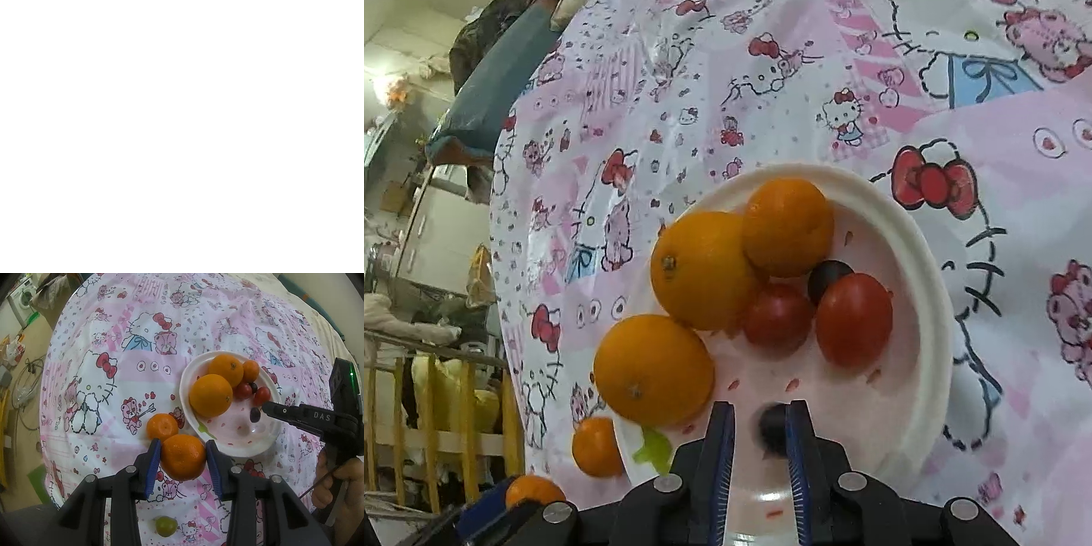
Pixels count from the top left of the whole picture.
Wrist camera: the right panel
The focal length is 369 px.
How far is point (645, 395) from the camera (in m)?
0.169
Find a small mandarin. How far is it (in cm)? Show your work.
Location: (788, 226)
Opposite edges: (788, 176), (788, 277)
Size in pixels = 277 - 176 = 101 px
True size ≈ 4.5 cm
Depth = focal length · true size / size in pixels = 369 · 4.5 / 101 = 16.4 cm
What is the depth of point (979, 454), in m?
0.112
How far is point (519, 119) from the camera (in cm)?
37.2
